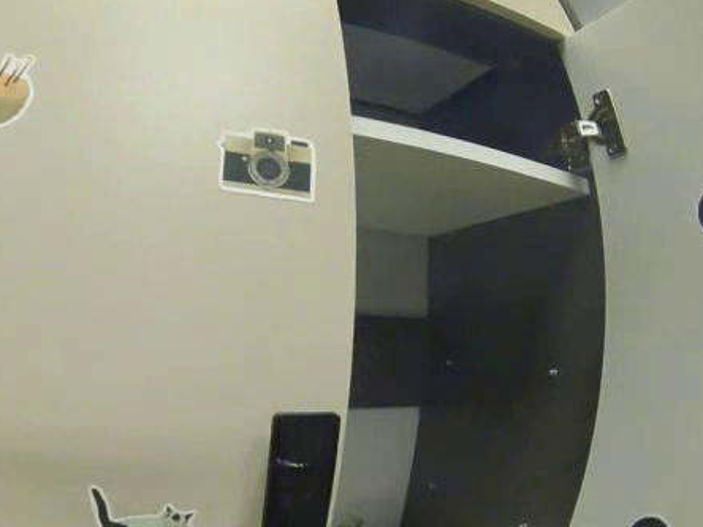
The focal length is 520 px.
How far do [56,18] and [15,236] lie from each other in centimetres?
14.7

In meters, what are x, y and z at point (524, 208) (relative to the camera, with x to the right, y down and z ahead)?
(0.177, -0.064, 0.485)

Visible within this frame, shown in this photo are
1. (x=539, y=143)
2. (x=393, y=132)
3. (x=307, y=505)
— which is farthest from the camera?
(x=539, y=143)

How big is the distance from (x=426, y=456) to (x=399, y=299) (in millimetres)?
225

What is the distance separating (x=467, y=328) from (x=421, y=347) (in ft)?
0.289

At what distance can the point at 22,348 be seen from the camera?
18.5 centimetres

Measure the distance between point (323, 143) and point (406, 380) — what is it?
0.440m

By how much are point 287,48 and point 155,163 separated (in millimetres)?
113

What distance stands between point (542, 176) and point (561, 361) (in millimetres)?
182

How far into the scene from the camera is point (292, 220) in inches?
9.74

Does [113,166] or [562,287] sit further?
[562,287]

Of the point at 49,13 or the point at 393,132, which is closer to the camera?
the point at 49,13

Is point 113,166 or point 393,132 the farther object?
point 393,132

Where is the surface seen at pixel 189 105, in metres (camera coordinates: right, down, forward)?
(-0.076, -0.093, 0.237)

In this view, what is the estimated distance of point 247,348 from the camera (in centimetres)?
22.9

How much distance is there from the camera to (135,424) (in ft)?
0.664

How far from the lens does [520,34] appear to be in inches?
16.97

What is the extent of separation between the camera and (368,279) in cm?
62.2

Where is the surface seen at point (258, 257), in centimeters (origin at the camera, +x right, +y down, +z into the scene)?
(-4.4, -0.3, 23.8)

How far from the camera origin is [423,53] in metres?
0.489

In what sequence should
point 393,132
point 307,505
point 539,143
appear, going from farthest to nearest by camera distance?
point 539,143 → point 393,132 → point 307,505

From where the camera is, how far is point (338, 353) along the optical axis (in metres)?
0.248

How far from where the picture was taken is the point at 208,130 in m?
0.238
